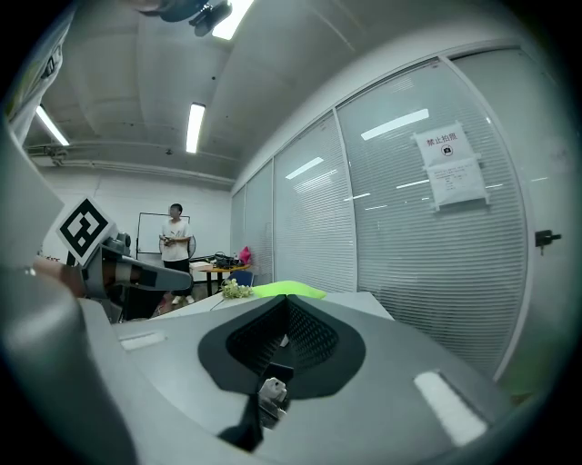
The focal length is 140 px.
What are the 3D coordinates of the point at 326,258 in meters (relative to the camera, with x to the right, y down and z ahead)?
(0.293, 0.235, 1.086)

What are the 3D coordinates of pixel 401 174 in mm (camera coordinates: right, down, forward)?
(671, -331, 663)

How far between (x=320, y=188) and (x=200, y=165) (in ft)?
11.090

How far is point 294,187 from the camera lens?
1455 mm

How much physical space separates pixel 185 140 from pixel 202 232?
228.1cm

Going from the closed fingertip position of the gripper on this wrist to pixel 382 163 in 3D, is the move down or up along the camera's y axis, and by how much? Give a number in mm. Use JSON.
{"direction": "up", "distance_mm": 485}

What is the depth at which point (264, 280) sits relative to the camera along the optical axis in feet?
6.076

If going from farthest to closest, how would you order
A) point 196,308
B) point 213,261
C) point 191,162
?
point 191,162 → point 213,261 → point 196,308

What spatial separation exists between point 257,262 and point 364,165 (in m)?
1.827

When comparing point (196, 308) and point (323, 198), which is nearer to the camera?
point (196, 308)

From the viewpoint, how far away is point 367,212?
0.840m

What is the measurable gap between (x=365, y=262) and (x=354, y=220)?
0.982 feet

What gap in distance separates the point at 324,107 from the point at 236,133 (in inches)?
91.32

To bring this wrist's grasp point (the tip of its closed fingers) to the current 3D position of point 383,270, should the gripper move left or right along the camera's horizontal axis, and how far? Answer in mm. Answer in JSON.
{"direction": "right", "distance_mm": 582}

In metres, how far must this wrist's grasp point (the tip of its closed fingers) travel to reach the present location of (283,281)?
0.589

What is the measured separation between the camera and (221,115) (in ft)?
6.869

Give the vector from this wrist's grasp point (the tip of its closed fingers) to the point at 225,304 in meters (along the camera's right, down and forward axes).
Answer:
(-0.339, 0.348, 0.535)

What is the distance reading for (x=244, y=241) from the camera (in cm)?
252.6

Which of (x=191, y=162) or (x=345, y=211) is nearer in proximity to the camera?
(x=345, y=211)

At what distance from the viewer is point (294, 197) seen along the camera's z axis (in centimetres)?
144.5

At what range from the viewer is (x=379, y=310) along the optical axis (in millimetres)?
522

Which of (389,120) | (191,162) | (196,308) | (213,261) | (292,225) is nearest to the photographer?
(196,308)

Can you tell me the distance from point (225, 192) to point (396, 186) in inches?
149.13

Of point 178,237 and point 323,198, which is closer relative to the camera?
point 323,198

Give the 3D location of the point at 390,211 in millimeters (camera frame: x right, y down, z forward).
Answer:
(609, -112, 722)

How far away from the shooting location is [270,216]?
5.934 feet

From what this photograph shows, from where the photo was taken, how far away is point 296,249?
1.378 m
